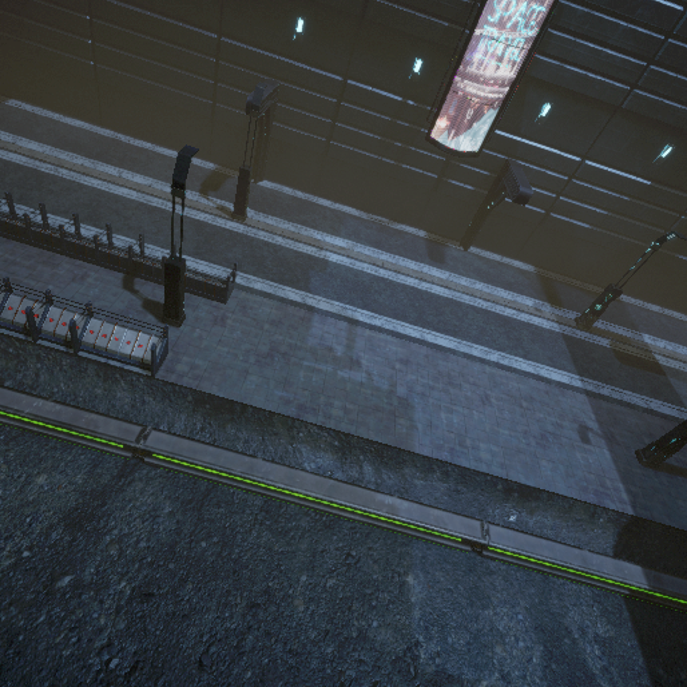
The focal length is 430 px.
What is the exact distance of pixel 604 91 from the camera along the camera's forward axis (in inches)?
741

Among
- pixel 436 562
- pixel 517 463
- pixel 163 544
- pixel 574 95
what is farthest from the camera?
pixel 574 95

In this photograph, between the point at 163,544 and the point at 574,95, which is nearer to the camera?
the point at 163,544

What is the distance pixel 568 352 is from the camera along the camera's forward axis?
19.8 m

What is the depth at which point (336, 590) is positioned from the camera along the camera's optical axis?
11.1 m

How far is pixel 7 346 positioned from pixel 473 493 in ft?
48.4

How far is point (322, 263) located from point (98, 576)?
1375 centimetres

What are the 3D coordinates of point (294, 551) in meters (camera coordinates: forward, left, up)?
(11.40, 1.32, -5.46)

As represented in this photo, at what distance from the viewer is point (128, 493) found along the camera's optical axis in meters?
11.1

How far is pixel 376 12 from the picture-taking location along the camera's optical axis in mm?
17598

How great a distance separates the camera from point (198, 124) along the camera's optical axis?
21535 millimetres

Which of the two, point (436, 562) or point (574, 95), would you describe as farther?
point (574, 95)

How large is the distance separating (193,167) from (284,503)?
17.9 m

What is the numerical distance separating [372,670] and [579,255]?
22638 millimetres

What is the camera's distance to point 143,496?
1114 cm

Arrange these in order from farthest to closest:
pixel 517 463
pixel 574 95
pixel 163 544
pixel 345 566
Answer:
pixel 574 95
pixel 517 463
pixel 345 566
pixel 163 544

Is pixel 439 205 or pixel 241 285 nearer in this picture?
pixel 241 285

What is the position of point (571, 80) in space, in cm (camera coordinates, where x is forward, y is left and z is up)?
(1867, -978, 1136)

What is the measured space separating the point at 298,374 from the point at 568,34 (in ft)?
58.5

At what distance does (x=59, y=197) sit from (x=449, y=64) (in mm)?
17584

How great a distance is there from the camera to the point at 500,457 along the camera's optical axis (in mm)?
14312

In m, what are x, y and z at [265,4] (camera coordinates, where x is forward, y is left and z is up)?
(17.87, 3.41, 14.67)

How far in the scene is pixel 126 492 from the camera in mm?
11074
